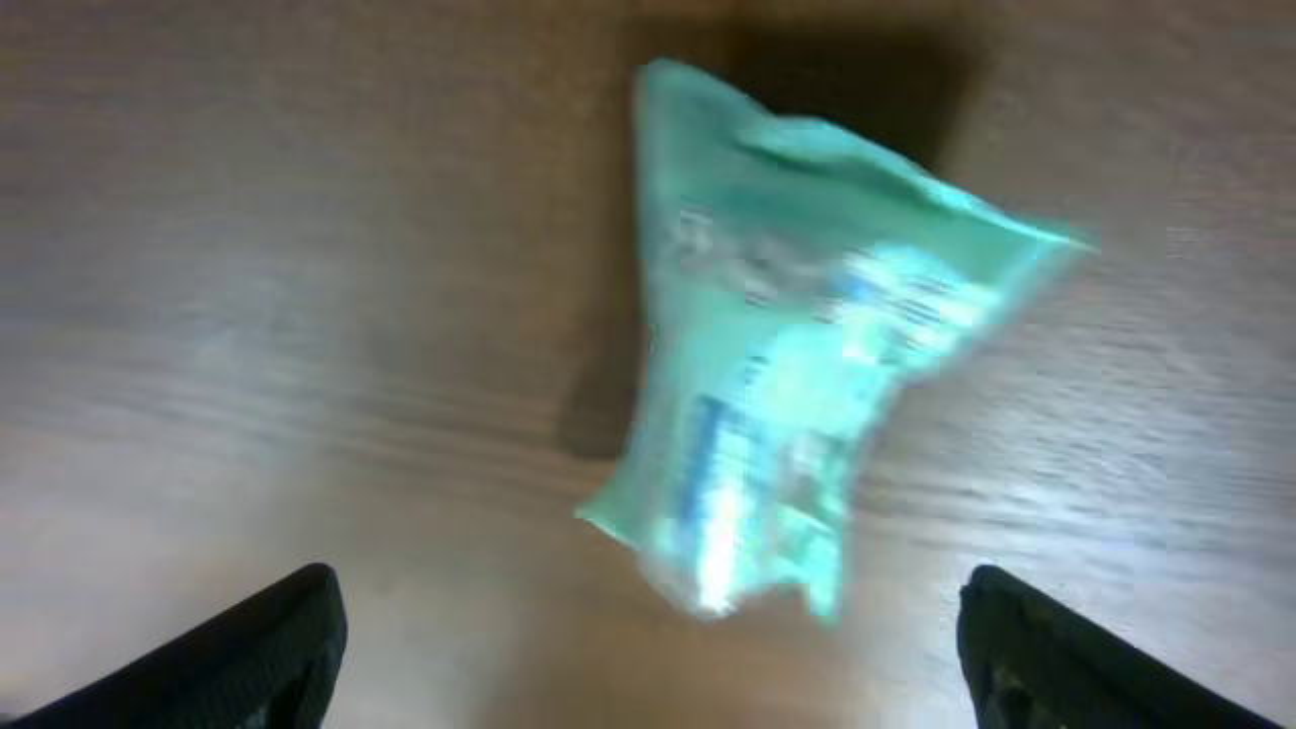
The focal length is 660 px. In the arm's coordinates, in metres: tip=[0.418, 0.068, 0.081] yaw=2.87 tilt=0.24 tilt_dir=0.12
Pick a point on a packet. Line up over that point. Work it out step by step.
Packet: pixel (813, 438)
Spot straight below the gripper: (689, 437)
Offset right in the picture ≈ 0.023 m
Offset up in the picture ≈ 0.001 m
Picture right, in the arm's axes = (cos(yaw), sin(yaw)) = (cos(2.87), sin(2.87)) = (-0.963, 0.268)
Picture up, in the arm's axes = (-sin(yaw), cos(yaw)) = (-0.268, -0.963)
Move = offset right · picture right + offset up · picture up = 0.023 · (-0.963, 0.268) + 0.001 · (-0.268, -0.963) = (-0.022, 0.005) m
Target = tip + move = (0.418, 0.068) + (-0.022, 0.005) = (0.396, 0.073) m
Length of the move = √((-0.022)² + 0.005²) = 0.023 m
Lined up before the move (within 0.02 m)? 0.023 ≥ 0.02, so no
